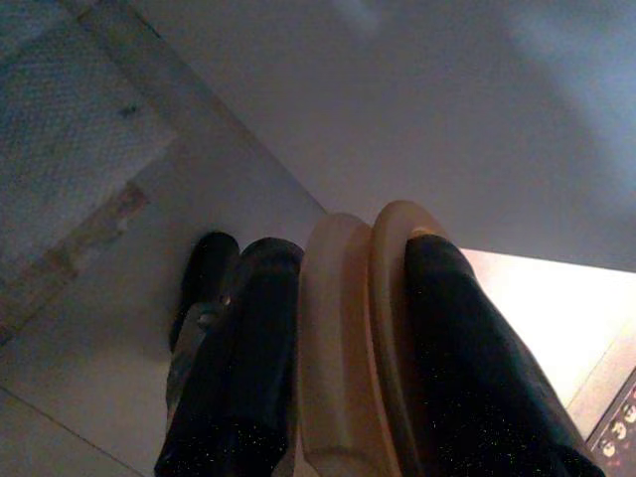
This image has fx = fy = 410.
- Depth-wise, which is further back, the spot at <469, 269> or the spot at <191, 267>? Format: JSON
- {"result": "spot at <191, 267>"}
- How far into the scene is the tan lid @ <348, 329>, counting from the camera in millimetres? No need to be exact. Format: JSON
- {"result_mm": 69}
- Depth reading at the spot at <257, 199> in millimetres? No need to be exact. Format: JSON
- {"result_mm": 624}
- For the spot at <607, 52> and the spot at <170, 229>, whose distance to the camera is larger? Format: JSON
- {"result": "spot at <170, 229>"}
- Judging from the image, how far is the spot at <102, 175> from the tan lid @ <348, 329> in millimetres? No need to be exact. Format: JSON
- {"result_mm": 576}
- What depth does the camera see the spot at <146, 370> at in millimetres? No need to be exact. Format: JSON
- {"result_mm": 602}
